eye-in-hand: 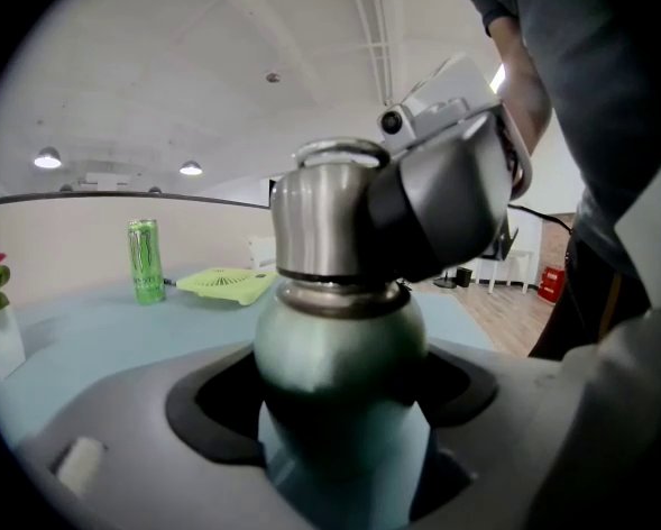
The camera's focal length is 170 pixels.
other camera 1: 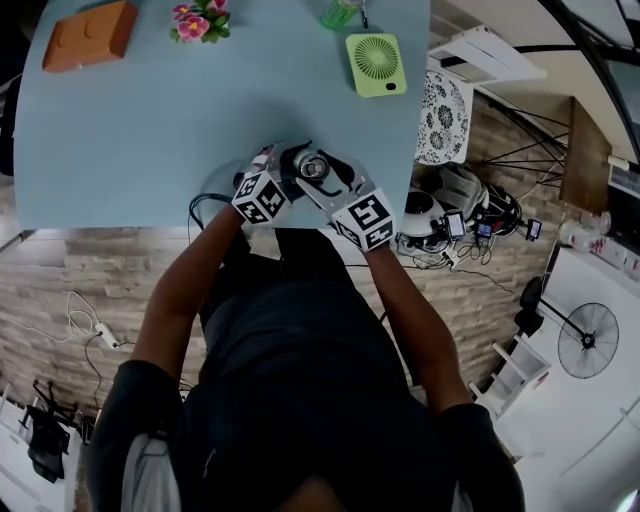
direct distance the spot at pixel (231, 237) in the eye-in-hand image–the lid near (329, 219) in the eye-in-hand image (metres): 0.799
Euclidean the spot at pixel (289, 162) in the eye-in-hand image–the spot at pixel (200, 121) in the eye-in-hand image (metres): 2.313
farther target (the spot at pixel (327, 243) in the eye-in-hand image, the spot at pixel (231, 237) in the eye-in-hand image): spot at pixel (231, 237) in the eye-in-hand image
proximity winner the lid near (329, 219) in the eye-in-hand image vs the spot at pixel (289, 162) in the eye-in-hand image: lid near (329, 219) in the eye-in-hand image
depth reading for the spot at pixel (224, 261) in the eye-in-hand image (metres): 0.694
